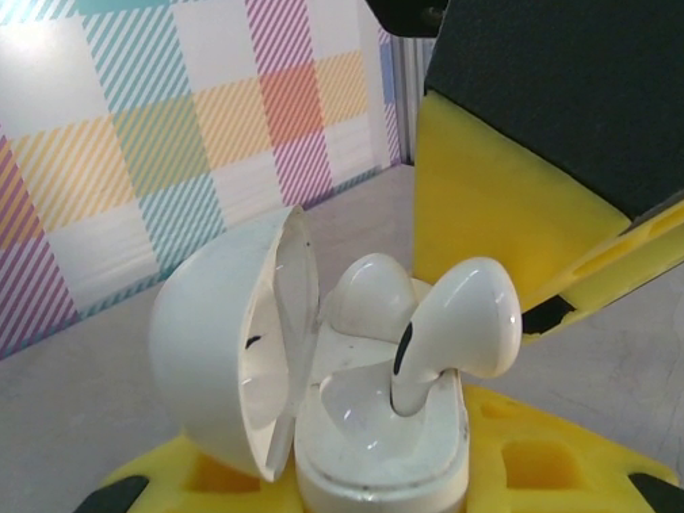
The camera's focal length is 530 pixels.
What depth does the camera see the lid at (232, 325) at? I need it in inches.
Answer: 2.1 in.
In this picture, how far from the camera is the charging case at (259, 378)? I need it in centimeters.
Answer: 6.2 cm.
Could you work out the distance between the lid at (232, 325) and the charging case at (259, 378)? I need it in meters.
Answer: 0.010 m.
